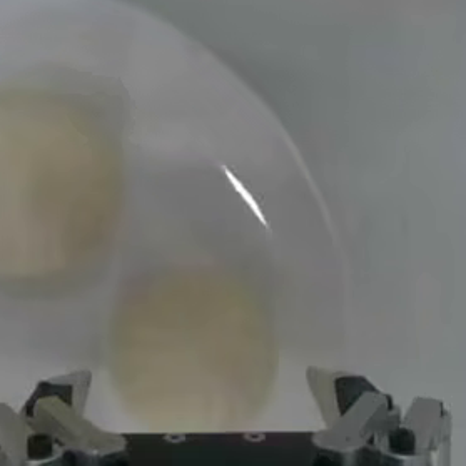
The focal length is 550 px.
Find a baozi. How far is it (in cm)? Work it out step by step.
Pixel: (192, 341)
Edges: (111, 352), (277, 345)
Apparent size = sqrt((277 - 111)^2 + (352 - 345)^2) = 166 px
True size ≈ 8.4 cm
Depth = focal length * true size / apparent size = 550 * 8.4 / 166 = 27.8 cm
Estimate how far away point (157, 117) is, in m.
0.258
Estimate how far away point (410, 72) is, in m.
0.321
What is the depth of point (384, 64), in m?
0.316
